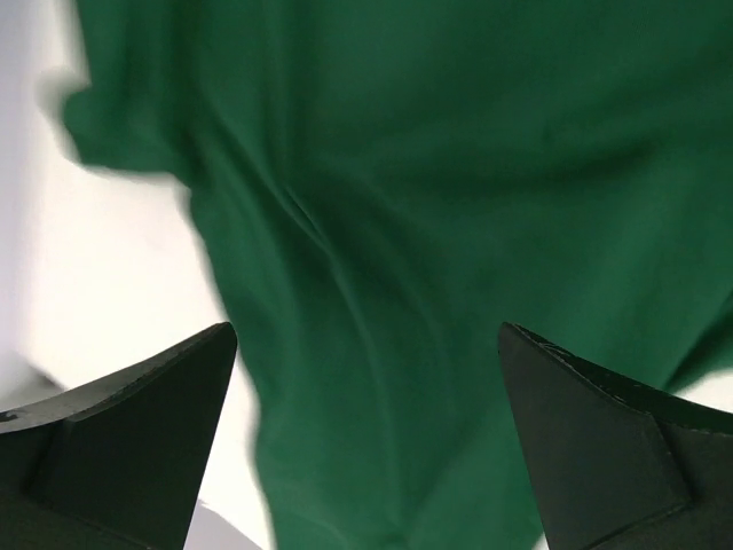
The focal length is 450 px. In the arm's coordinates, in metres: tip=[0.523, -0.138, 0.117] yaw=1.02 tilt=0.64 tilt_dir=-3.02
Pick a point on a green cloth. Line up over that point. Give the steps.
Green cloth: at (414, 174)
Going straight down, the gripper lands at: (438, 252)
Error right in the picture ~ -0.012 m
Error up in the picture ~ 0.038 m
Picture right, in the arm's axes = (cos(yaw), sin(yaw)) = (cos(1.02), sin(1.02)) = (0.523, 0.852)
Picture up, in the arm's axes = (-sin(yaw), cos(yaw)) = (-0.852, 0.523)
Move = error right * picture right + error up * picture up = -0.012 * (0.523, 0.852) + 0.038 * (-0.852, 0.523) = (-0.039, 0.010) m
Target = tip + move = (0.523, -0.138) + (-0.039, 0.010) = (0.484, -0.128) m
Length of the move = sqrt((-0.039)**2 + 0.010**2) = 0.040 m
Lined up before the move (within 0.02 m)? 0.040 >= 0.02, so no
